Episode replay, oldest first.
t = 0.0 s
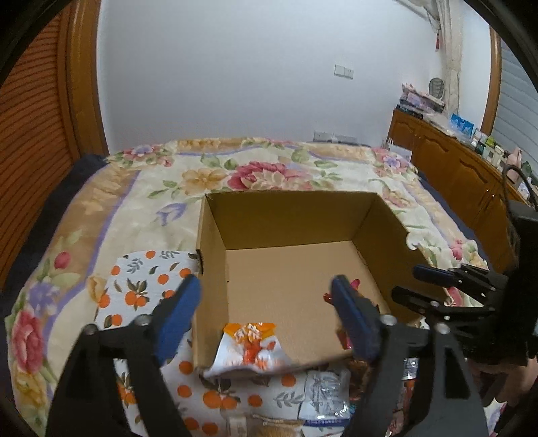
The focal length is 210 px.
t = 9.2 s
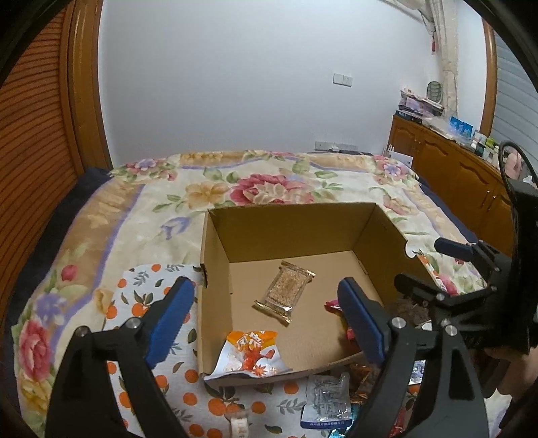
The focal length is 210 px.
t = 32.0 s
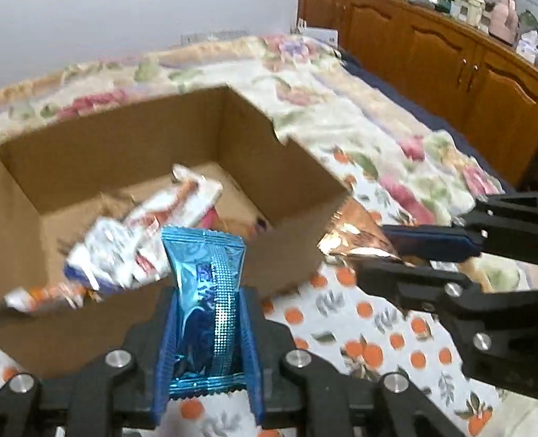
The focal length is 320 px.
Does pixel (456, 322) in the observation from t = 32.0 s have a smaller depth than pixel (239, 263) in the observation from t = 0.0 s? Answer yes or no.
yes
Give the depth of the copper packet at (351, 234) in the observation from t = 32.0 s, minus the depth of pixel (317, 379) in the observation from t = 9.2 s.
-6.9 centimetres
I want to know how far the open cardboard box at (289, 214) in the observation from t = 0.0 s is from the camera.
34.7 centimetres
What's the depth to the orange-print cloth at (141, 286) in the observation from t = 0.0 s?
29.8 centimetres
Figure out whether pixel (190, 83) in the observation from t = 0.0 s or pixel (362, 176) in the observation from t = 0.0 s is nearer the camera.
pixel (362, 176) in the observation from t = 0.0 s
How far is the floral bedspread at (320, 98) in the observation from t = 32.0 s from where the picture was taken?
74.8 centimetres
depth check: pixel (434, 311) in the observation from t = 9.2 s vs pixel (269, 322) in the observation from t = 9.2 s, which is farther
pixel (269, 322) in the observation from t = 9.2 s
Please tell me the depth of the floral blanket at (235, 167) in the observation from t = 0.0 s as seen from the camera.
68.6 centimetres
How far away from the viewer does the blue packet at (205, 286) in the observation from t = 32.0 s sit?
11.7 centimetres
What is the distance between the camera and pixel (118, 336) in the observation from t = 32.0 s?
22.0 centimetres
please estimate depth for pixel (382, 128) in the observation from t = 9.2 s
158.5 centimetres
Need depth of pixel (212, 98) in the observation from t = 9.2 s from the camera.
131.0 centimetres
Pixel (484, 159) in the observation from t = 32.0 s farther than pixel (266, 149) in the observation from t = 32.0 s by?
32.6 centimetres
